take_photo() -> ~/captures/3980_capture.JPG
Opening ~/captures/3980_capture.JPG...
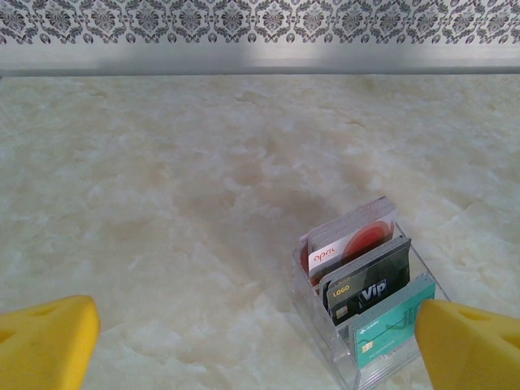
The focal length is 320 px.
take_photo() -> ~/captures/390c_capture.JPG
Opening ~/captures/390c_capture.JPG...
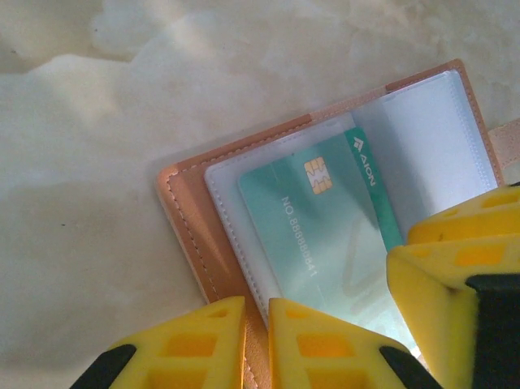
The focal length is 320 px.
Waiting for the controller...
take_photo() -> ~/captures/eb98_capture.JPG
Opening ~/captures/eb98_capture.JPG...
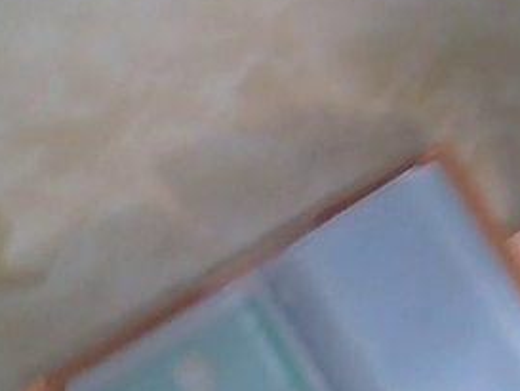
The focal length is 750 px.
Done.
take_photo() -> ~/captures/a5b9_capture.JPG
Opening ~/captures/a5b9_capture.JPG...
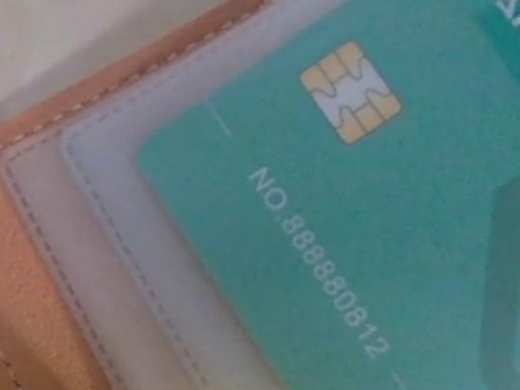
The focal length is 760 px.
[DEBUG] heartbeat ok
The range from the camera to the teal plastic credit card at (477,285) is 92 millimeters.
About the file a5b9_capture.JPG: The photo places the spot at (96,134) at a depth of 95 millimeters.
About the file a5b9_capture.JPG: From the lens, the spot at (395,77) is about 93 millimeters away.
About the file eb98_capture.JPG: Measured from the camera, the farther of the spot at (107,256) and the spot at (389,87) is the spot at (389,87).
